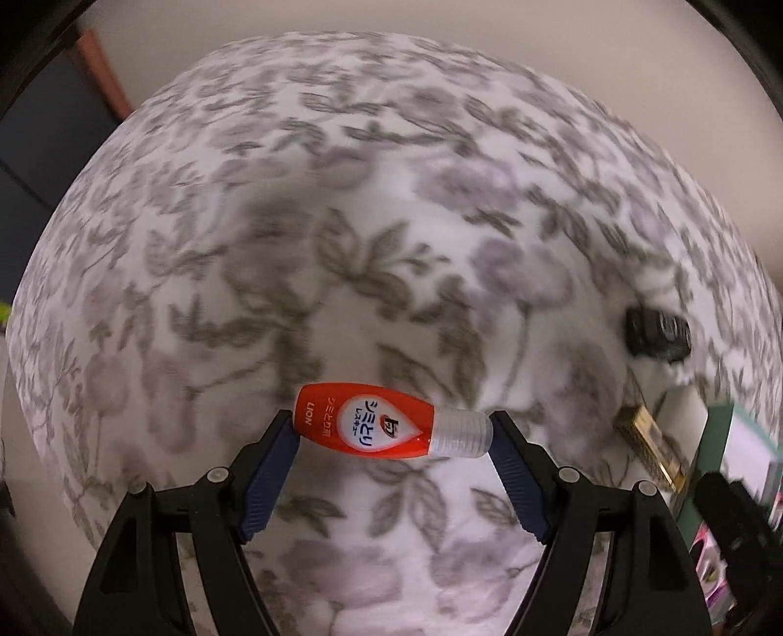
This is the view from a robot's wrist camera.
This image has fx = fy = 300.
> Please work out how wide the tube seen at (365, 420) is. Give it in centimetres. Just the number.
2.4
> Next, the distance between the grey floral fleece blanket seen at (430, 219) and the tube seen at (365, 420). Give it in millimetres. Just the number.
125
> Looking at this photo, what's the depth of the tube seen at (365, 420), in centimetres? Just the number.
10.0
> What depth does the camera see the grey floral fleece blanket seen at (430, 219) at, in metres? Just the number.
0.170
